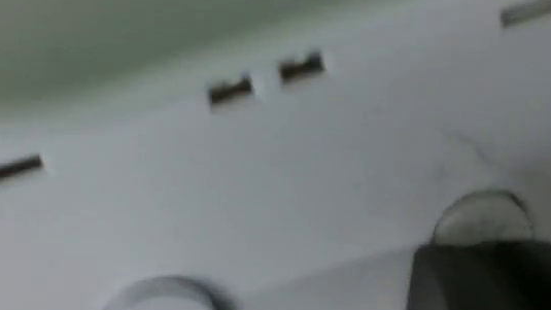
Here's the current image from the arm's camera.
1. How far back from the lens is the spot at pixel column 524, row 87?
12 cm
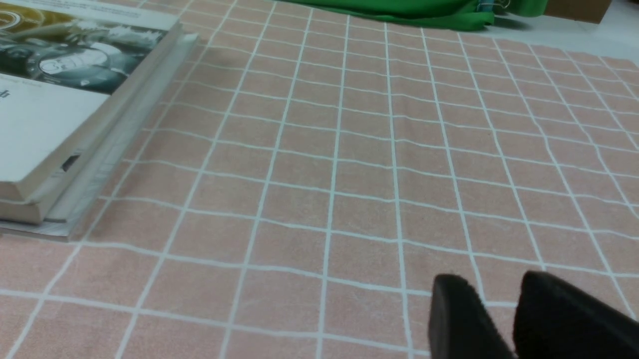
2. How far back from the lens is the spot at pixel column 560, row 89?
48 cm
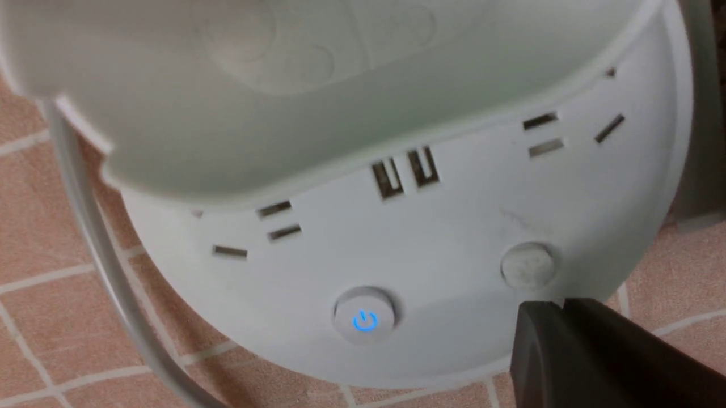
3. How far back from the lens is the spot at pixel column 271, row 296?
13 cm
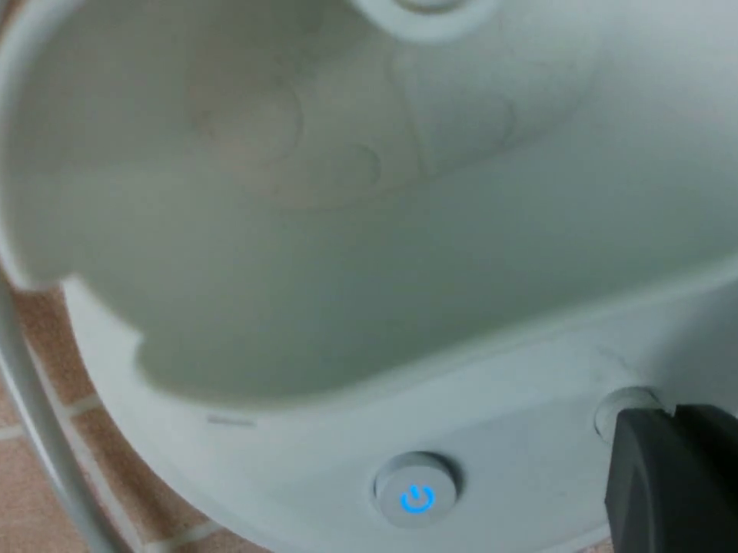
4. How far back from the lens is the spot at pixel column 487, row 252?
8 cm
